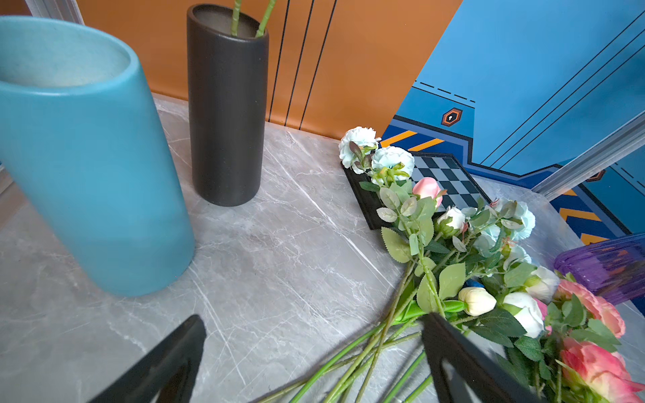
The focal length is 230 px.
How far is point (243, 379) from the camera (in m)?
0.228
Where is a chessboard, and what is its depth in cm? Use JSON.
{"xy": [435, 165], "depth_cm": 52.2}
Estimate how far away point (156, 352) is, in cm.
7.0
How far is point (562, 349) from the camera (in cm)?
32.9
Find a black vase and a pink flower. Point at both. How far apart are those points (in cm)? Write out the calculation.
Black vase: at (227, 60), depth: about 19.8 cm
Pink flower: at (567, 287), depth: about 37.8 cm
Offset in the image plane: about 56.1 cm
Depth offset = 37.8 - 19.8 = 18.0 cm
Total distance = sqrt(offset in the image plane^2 + depth offset^2) = sqrt(56.1^2 + 18.0^2) = 58.9 cm
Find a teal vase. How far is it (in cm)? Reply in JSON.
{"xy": [86, 157], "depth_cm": 11.9}
